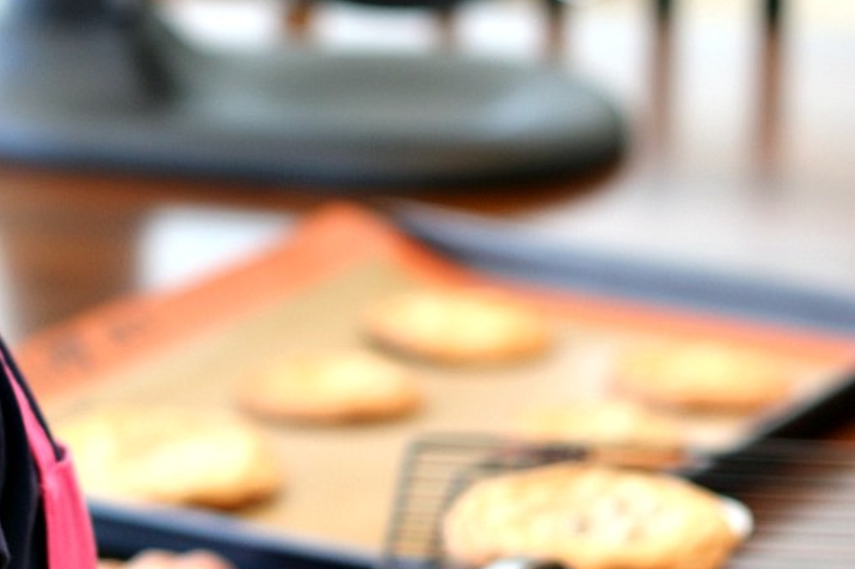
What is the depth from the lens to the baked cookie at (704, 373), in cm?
189.4
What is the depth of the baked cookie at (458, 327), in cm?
195.5
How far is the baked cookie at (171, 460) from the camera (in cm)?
181.5
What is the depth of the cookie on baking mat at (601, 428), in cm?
185.6
